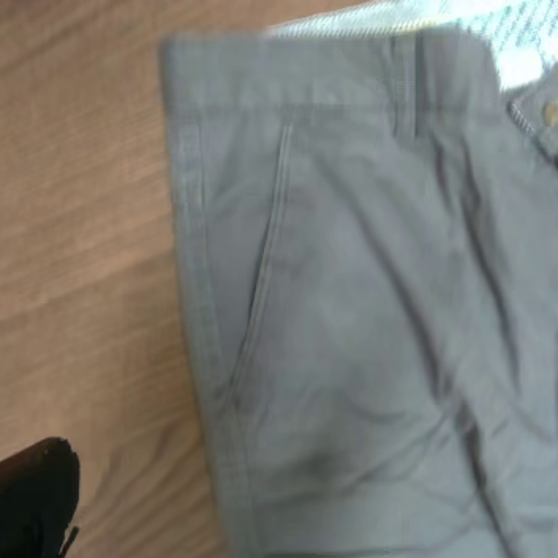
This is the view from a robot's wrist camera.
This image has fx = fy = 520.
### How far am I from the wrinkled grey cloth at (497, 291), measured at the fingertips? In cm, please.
Around 21.8 cm.

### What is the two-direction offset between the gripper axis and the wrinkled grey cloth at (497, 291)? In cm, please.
Right by 9.7 cm, then down by 5.7 cm.

